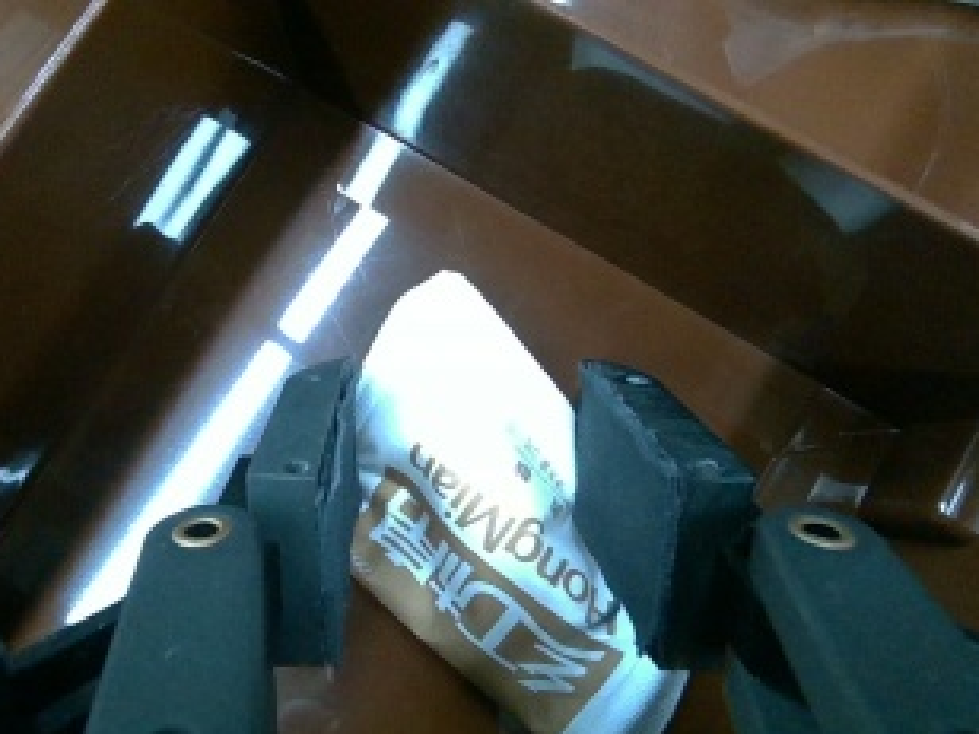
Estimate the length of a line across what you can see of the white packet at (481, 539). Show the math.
True size ~ 3.2 cm
Endpoints: (368, 588), (570, 502)
Apparent size = sqrt((570 - 368)**2 + (588 - 502)**2) = 220 px
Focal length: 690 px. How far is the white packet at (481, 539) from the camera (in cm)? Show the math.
Depth = focal length * true size / apparent size = 690 * 3.2 / 220 = 10.0 cm
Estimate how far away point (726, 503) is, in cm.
6.9
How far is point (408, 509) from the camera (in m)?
0.095
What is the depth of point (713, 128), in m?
0.073
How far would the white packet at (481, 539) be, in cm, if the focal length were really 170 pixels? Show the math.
Depth = focal length * true size / apparent size = 170 * 3.2 / 220 = 2.5 cm
